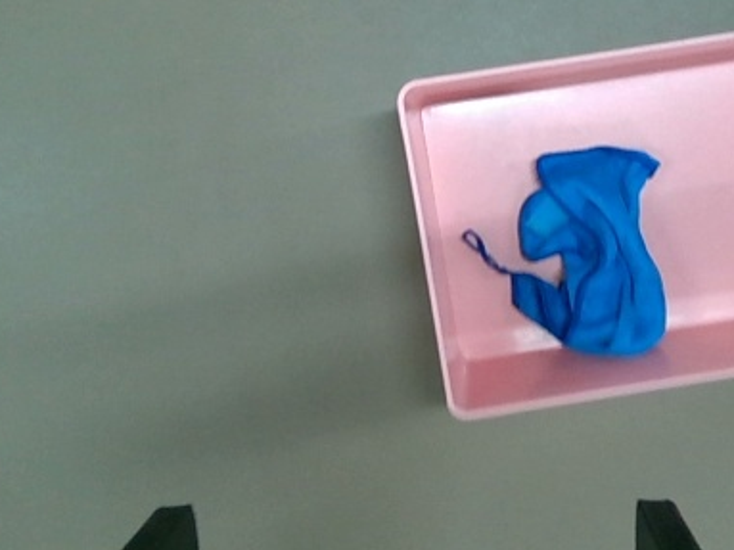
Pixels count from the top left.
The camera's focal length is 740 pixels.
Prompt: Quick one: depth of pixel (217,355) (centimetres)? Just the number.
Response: 65.6

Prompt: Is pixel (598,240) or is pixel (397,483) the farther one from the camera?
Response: pixel (397,483)

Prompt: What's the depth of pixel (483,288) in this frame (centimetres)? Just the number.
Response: 62.2

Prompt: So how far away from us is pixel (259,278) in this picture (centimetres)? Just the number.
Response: 63.8

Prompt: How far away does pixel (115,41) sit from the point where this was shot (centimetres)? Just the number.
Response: 61.3

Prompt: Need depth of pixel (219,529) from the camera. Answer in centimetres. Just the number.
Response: 68.9

